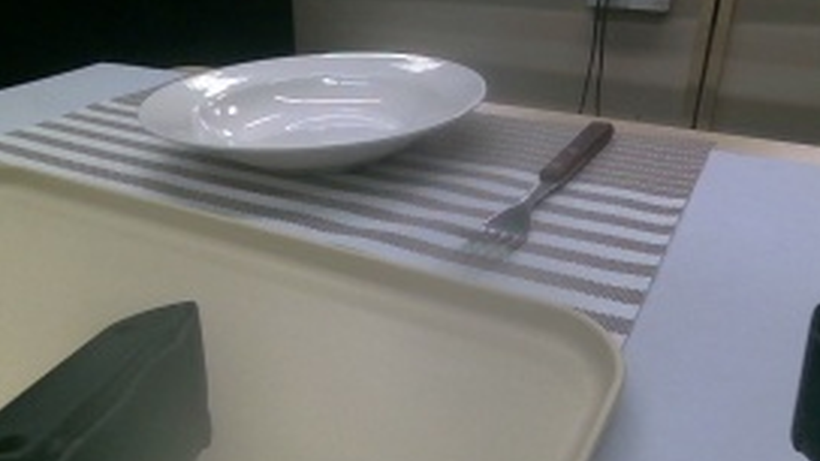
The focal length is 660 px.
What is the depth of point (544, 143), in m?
0.415
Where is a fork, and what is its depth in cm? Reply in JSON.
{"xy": [504, 233], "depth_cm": 31.1}
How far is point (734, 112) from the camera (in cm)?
141.2
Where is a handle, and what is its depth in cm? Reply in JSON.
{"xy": [592, 140], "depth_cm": 39.6}
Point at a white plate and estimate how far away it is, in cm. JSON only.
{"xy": [315, 112], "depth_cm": 46.0}
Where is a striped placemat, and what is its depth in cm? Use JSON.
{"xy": [402, 209], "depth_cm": 33.7}
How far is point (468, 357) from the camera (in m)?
0.225
